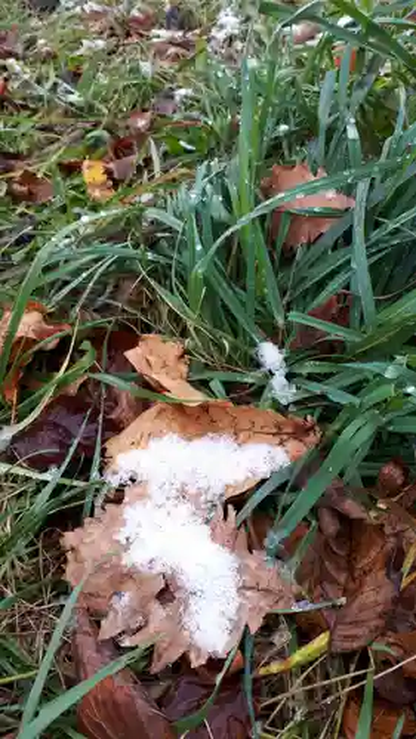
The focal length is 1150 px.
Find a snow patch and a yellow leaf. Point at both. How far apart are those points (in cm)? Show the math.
Snow patch: at (185, 523), depth ≈ 53.5 cm
Yellow leaf: at (298, 656), depth ≈ 50.0 cm
Difference across the image ≈ 7.3 cm
Depth difference = 53.5 - 50.0 = 3.5 cm
Distance = sqrt(difference across the image^2 + depth difference^2) = sqrt(7.3^2 + 3.5^2) = 8.1 cm
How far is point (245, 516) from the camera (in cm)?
52.9
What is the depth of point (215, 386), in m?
0.57
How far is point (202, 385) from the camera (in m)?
0.58
